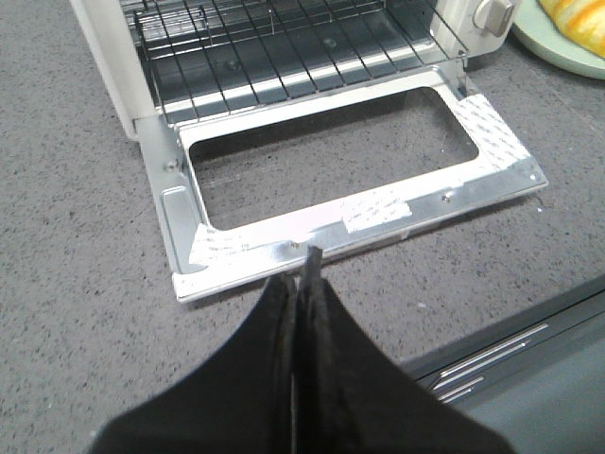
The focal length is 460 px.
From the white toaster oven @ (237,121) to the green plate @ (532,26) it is 36 centimeters.
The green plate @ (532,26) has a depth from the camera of 51 centimeters.
